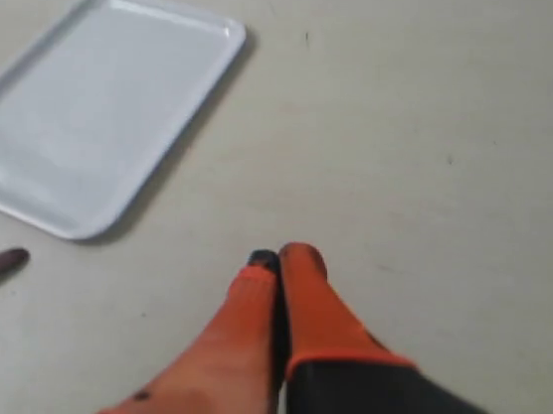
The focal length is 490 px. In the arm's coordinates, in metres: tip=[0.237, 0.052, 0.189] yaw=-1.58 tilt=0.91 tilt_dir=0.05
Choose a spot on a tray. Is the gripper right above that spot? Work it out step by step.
Tray: pixel (63, 138)
Where the gripper would land: (292, 390)
Error right in the image ≈ -0.190 m
Error up in the image ≈ 0.192 m
Image right, in the arm's axes = (cos(yaw), sin(yaw)) = (cos(-1.58), sin(-1.58)) = (-0.009, -1.000)
Image up, in the arm's axes = (-sin(yaw), cos(yaw)) = (1.000, -0.009)
Move = error right × image right + error up × image up = -0.190 × (-0.009, -1.000) + 0.192 × (1.000, -0.009) = (0.194, 0.188) m
Goal = tip + move = (0.237, 0.052) + (0.194, 0.188) = (0.431, 0.240) m
Distance to move = √(0.194² + 0.188²) = 0.270 m
Lined up (within 0.02 m)? 0.270 ≥ 0.02, so no
